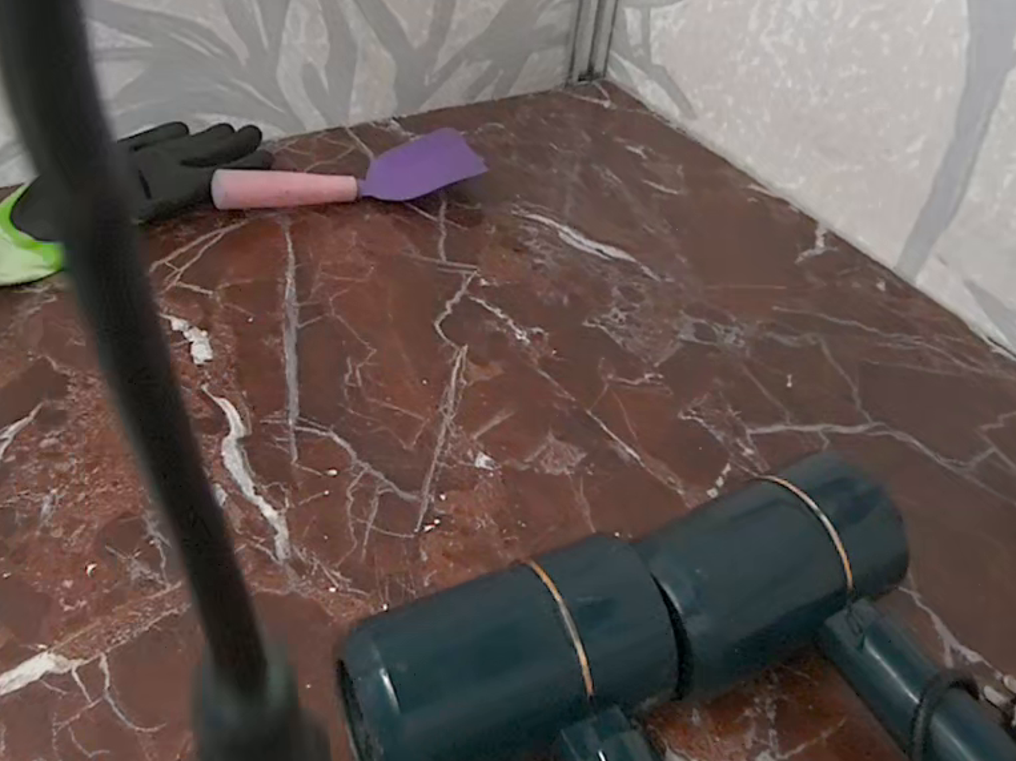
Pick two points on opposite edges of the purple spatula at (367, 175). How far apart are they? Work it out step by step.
Actual size ≈ 19.8 cm
Opposite edges: (214, 203), (477, 155)
Size in pixels = sqrt((477 - 214)^2 + (203 - 155)^2) = 267 px
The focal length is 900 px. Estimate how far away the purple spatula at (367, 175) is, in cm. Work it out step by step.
Depth = focal length * actual size / size in pixels = 900 * 19.8 / 267 = 66.7 cm
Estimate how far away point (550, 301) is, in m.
0.586
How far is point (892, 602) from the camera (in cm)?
42.1
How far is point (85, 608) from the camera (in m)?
0.389
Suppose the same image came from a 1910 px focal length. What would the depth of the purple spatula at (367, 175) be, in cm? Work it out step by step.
Depth = focal length * actual size / size in pixels = 1910 * 19.8 / 267 = 141.6 cm
